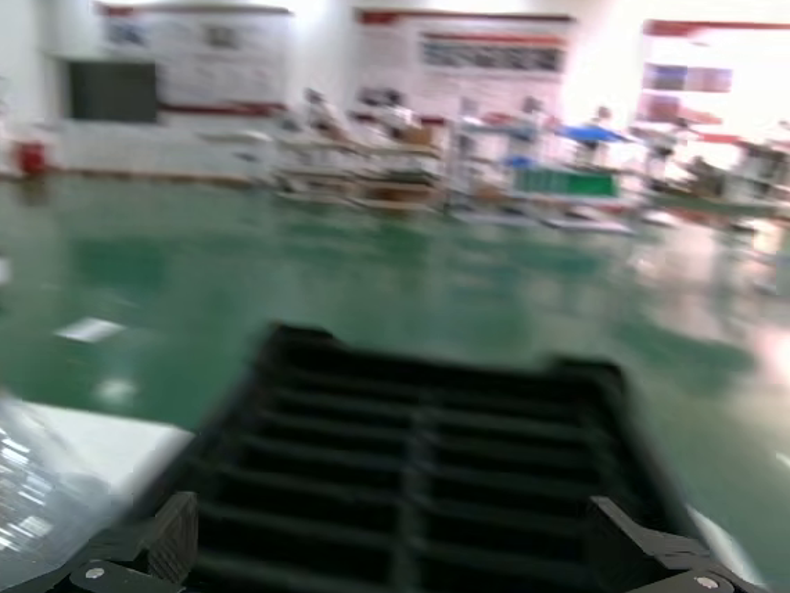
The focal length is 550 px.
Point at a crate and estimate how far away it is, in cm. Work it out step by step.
Location: (359, 477)
Edges: (173, 466), (656, 466)
Apparent size = 656 − 173 = 483 px
Real size ≈ 33.5 cm
Distance = focal length × real size ÷ apparent size = 550 × 33.5 ÷ 483 = 38.1 cm
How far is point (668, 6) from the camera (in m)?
5.433
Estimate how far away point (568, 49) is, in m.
5.634
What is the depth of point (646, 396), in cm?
226.7
